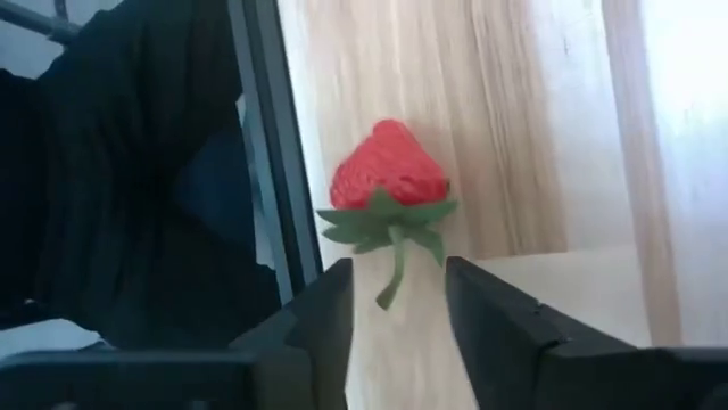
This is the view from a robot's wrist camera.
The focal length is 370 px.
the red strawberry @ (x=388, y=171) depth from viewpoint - 0.09 meters.
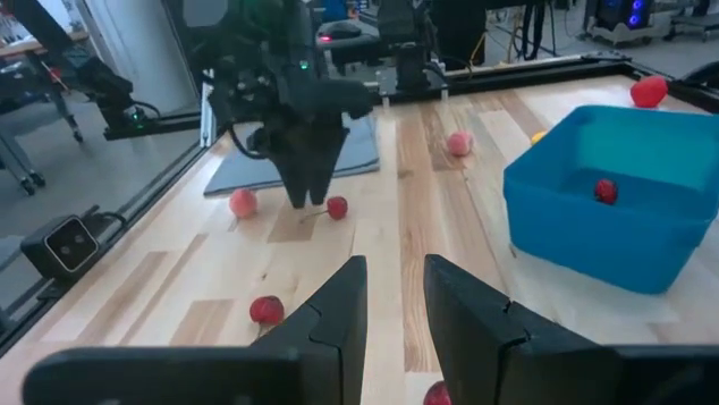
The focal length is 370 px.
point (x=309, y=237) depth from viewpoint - 0.36 meters.
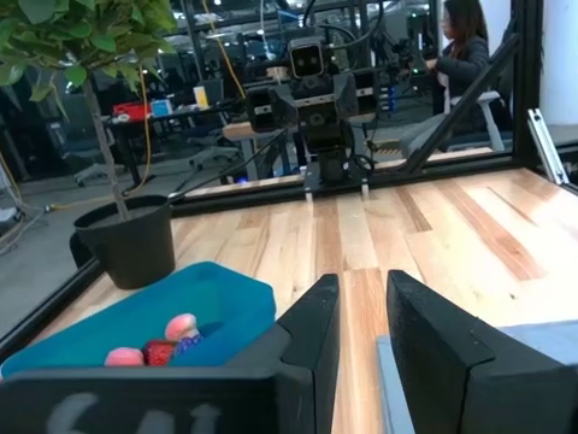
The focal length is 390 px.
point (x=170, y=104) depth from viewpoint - 4.41 meters.
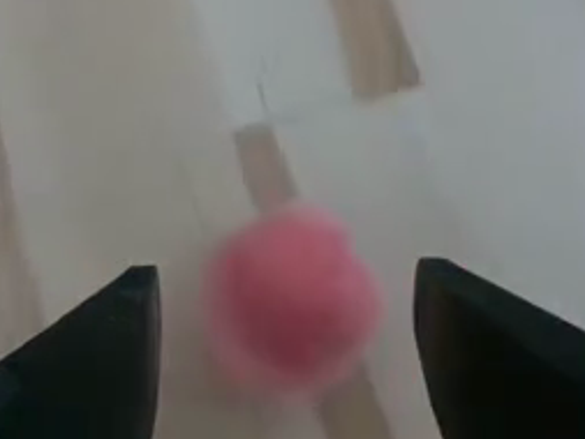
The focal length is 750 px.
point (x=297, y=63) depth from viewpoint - 0.16 meters.
